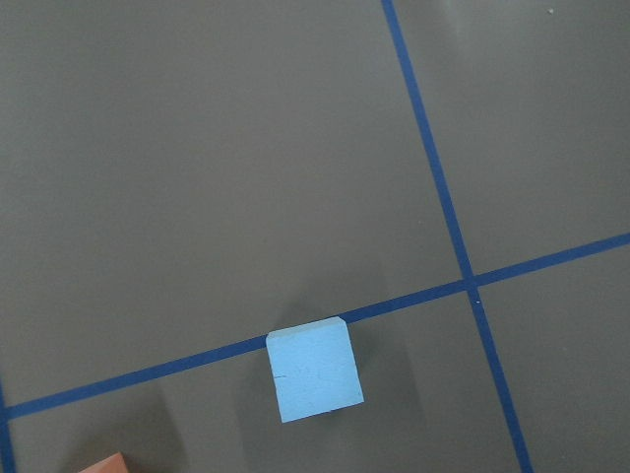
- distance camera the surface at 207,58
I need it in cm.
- 41.0 cm
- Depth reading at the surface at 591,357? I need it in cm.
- 39.7 cm
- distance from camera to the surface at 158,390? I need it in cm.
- 37.2 cm
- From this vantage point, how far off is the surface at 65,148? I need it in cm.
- 39.3 cm
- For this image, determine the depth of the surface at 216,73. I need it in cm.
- 40.9 cm
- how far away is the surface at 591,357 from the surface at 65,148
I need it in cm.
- 49.0 cm
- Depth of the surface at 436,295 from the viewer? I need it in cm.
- 39.6 cm
